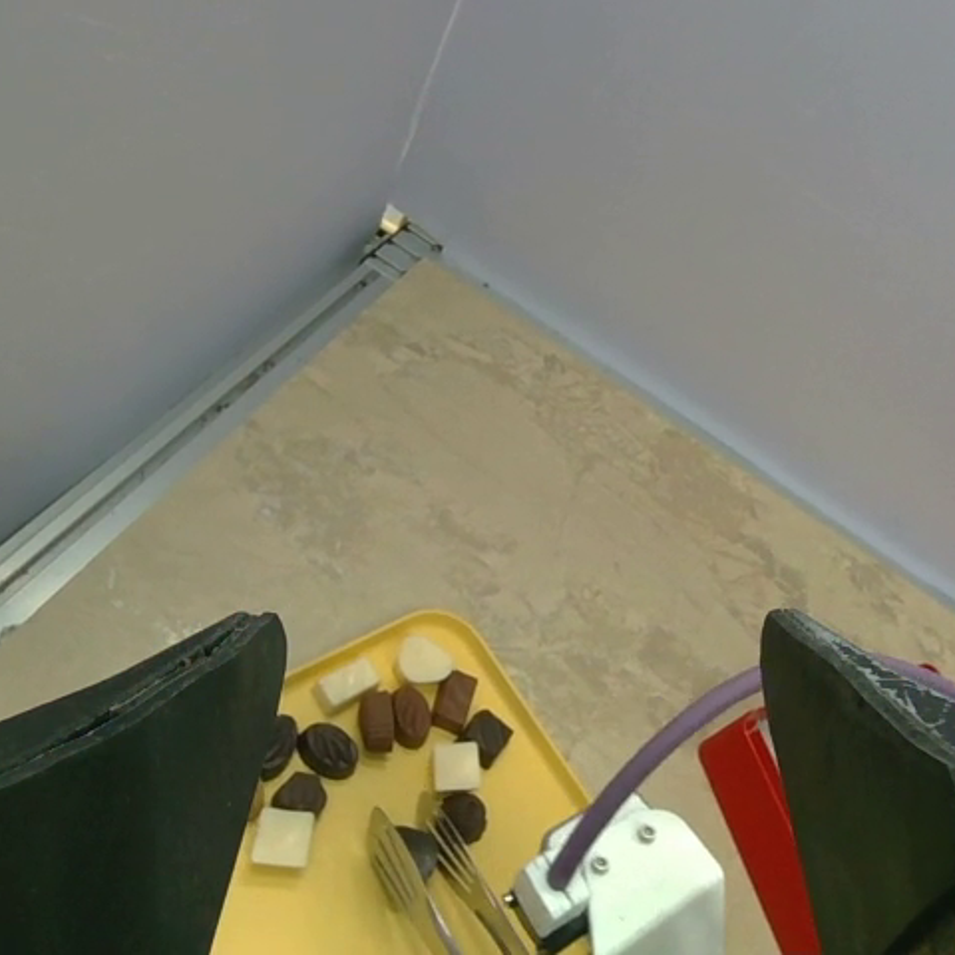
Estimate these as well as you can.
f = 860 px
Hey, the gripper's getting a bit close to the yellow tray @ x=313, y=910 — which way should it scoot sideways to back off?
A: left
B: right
B
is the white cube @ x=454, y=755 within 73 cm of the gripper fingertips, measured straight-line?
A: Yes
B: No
A
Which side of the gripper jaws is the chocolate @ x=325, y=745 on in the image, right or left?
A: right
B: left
B
